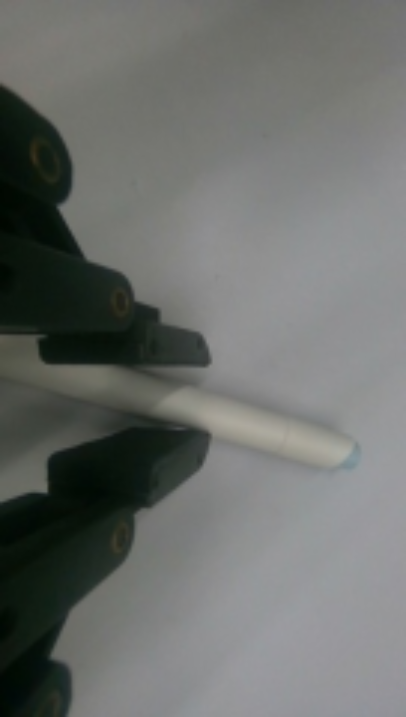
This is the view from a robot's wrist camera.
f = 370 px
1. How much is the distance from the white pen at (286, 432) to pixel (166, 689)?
3.3 inches.
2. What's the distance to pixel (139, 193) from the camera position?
4.6 inches.
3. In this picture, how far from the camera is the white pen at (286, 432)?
4.0 inches.
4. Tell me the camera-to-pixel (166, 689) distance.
4.3 inches.
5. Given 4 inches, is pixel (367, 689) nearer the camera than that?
No.
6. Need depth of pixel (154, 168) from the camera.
4.7 inches.
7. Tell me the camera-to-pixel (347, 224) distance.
5.4 inches.
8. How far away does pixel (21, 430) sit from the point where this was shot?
4.1 inches.
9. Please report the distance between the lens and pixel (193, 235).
4.7 inches.
